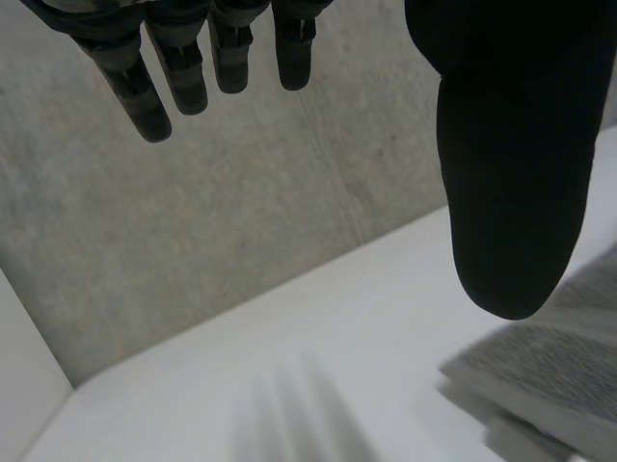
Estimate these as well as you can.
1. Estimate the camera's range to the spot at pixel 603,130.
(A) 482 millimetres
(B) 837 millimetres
(B) 837 millimetres
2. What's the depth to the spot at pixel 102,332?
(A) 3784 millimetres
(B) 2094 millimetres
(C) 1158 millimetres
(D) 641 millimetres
(D) 641 millimetres
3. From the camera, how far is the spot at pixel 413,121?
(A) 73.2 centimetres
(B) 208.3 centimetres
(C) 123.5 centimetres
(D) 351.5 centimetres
(A) 73.2 centimetres
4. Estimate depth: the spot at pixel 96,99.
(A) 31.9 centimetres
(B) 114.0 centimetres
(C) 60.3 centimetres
(C) 60.3 centimetres
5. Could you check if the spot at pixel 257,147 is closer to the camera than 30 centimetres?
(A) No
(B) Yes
(A) No
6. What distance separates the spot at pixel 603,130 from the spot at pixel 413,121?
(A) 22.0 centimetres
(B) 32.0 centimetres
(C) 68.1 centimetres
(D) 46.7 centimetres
(D) 46.7 centimetres
